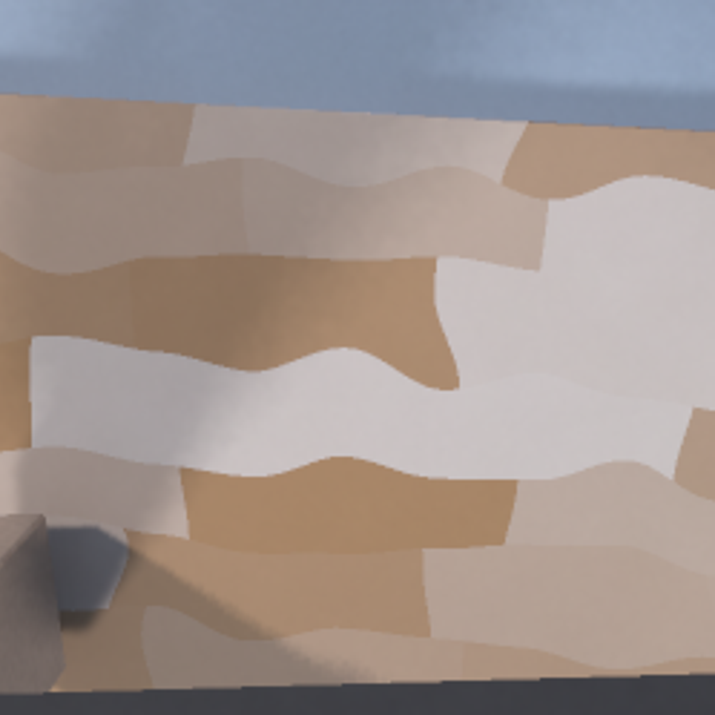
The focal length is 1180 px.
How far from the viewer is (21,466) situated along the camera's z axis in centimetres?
12.5

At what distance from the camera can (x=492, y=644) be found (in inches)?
4.83

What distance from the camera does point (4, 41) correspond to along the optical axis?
11.7 centimetres

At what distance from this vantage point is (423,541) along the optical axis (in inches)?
4.76

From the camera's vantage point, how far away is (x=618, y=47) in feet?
0.356
